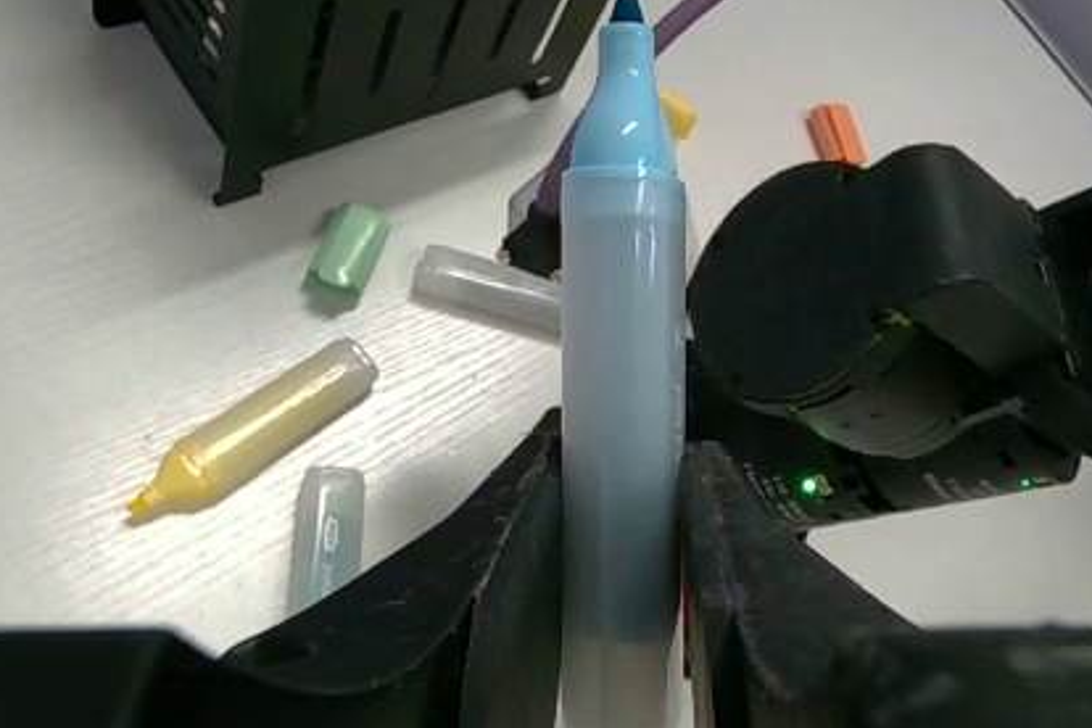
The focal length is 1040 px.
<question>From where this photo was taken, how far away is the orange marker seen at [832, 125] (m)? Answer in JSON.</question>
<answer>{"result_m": 0.592}</answer>
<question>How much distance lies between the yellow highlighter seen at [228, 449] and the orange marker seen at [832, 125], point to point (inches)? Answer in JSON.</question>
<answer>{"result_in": 14.7}</answer>
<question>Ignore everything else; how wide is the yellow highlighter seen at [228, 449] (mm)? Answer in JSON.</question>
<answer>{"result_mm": 24}</answer>
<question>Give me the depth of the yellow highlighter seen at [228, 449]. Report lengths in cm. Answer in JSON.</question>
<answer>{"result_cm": 37.0}</answer>
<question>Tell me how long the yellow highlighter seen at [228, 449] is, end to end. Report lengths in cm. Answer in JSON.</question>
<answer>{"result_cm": 10.1}</answer>
